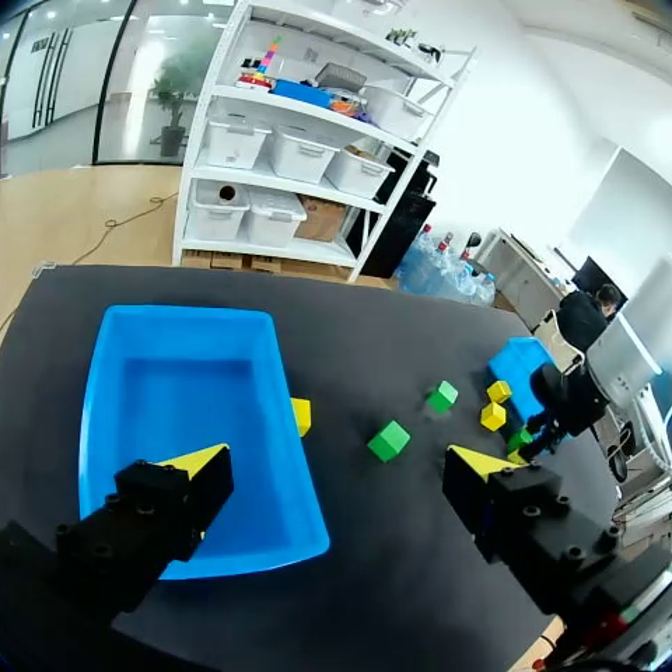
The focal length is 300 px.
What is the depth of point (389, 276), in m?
2.155
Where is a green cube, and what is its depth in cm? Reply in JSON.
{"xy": [389, 441], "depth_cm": 30.0}
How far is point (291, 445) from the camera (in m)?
0.216
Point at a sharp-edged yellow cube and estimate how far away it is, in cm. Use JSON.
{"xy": [303, 412], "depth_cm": 29.1}
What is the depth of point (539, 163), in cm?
194.3
